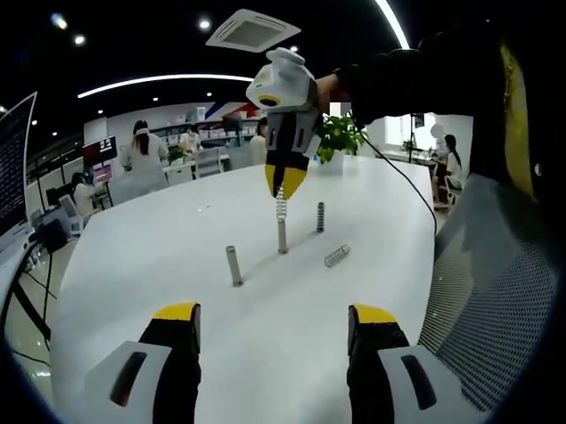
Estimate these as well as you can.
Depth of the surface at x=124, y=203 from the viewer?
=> Approx. 746 mm
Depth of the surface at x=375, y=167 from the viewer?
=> Approx. 1199 mm
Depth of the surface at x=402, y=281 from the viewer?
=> Approx. 214 mm
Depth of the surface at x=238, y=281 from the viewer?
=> Approx. 238 mm
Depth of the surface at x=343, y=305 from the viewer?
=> Approx. 194 mm
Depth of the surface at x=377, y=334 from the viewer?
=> Approx. 65 mm
